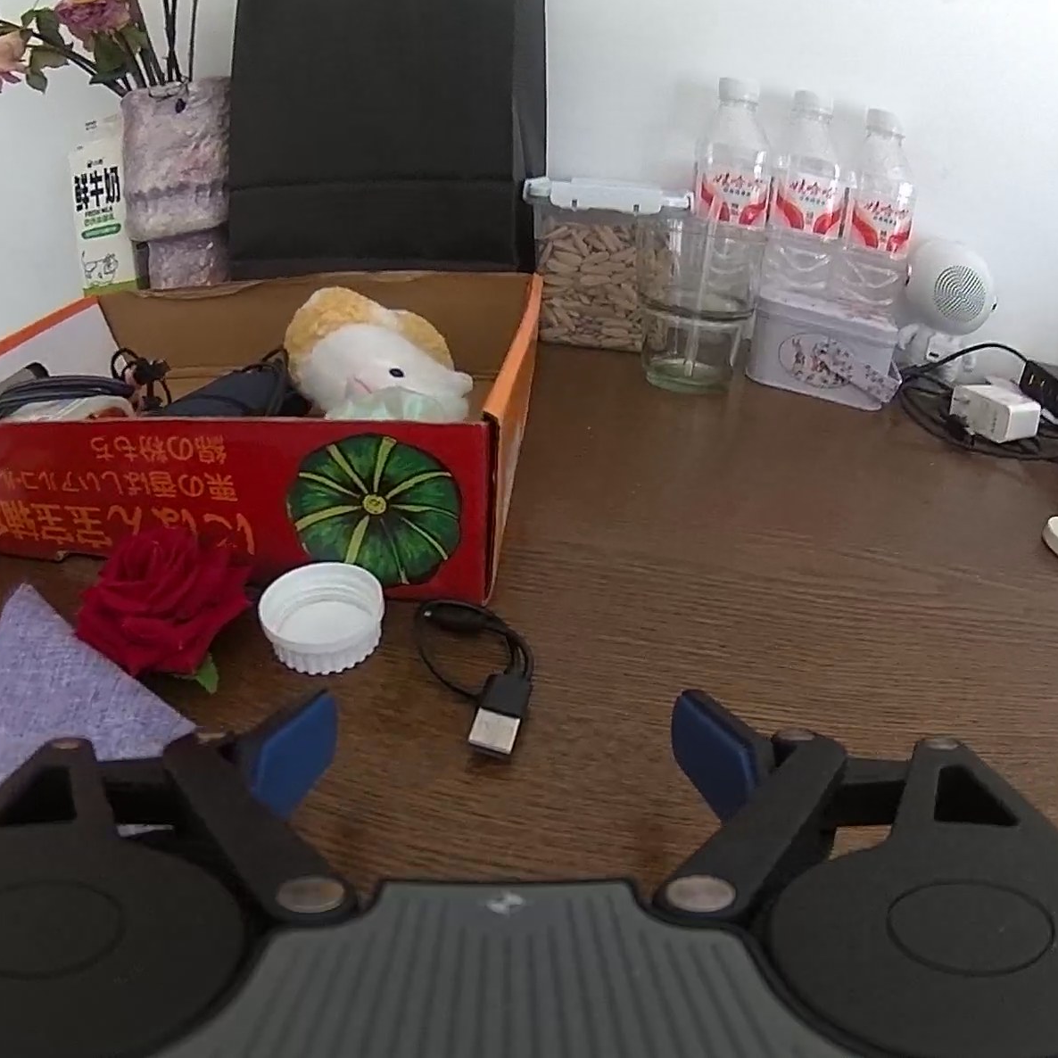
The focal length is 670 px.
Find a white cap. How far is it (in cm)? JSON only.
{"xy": [324, 617], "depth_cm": 20.5}
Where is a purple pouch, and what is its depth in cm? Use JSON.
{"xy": [52, 702], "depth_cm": 15.6}
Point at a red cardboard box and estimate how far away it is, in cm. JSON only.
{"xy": [194, 497], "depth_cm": 21.5}
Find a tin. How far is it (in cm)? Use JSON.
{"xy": [819, 345], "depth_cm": 40.9}
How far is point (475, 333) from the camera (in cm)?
40.0
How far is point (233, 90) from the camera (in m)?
0.423
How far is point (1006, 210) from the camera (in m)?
0.409
